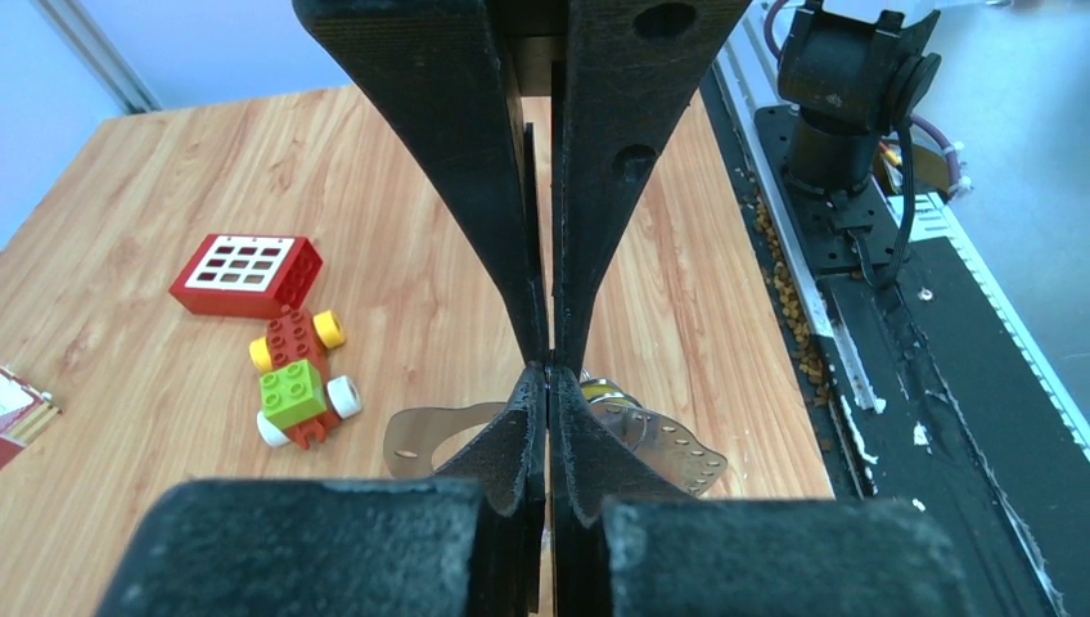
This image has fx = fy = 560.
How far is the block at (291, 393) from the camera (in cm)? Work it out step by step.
Actual size: about 3.7 cm
Edge pixels: (280, 369), (304, 421)
Apparent size = sqrt((304 - 280)^2 + (421 - 369)^2) = 57 px
Distance = focal length * actual size / apparent size = 560 * 3.7 / 57 = 36.4 cm
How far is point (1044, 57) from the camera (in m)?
0.524
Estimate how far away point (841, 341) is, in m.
0.375
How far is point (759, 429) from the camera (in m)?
0.343
